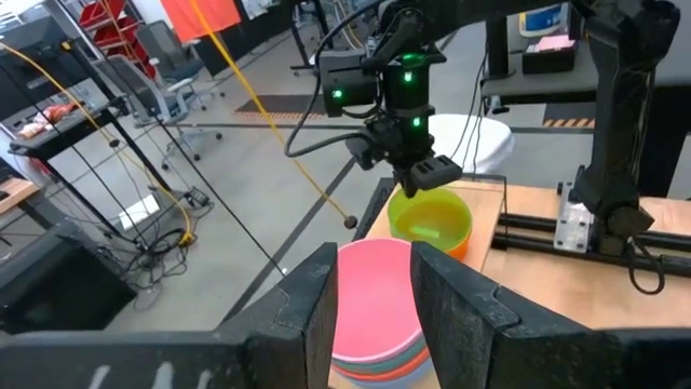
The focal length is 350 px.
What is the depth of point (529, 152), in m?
2.236
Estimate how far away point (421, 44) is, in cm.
37.9
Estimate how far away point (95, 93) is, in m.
2.189
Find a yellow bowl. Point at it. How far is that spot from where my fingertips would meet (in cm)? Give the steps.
Where the fingertips would meet: pixel (381, 259), depth ~ 11.0 cm
Yellow bowl: pixel (430, 217), depth ~ 55.0 cm
Ahead = object depth - fingertip depth = 55.0 - 11.0 = 44.0 cm
Right of the fingertips ~ 11.8 cm
Down from the fingertips ~ 1.1 cm
Straight-line distance = sqrt(ahead**2 + right**2 + down**2) = sqrt(44.0**2 + 11.8**2 + 1.1**2) = 45.6 cm
